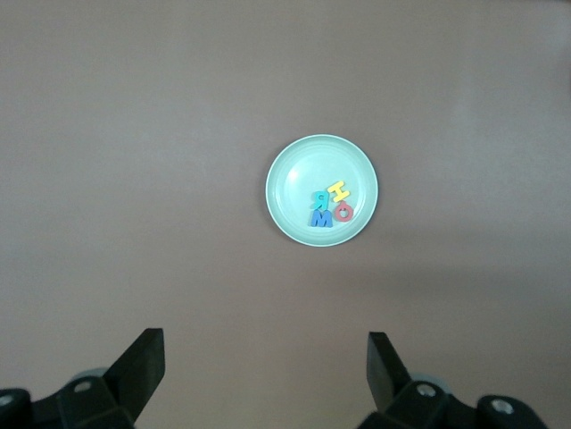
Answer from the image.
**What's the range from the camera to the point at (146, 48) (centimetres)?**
62.7 centimetres.

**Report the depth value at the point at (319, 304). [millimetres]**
Maybe 664 millimetres.

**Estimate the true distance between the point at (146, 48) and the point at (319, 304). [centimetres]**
approx 57.3 centimetres

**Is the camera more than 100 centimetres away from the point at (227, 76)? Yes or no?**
No.

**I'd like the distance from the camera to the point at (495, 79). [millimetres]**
Around 616 millimetres.

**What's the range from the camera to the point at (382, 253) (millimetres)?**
Depth: 651 millimetres.

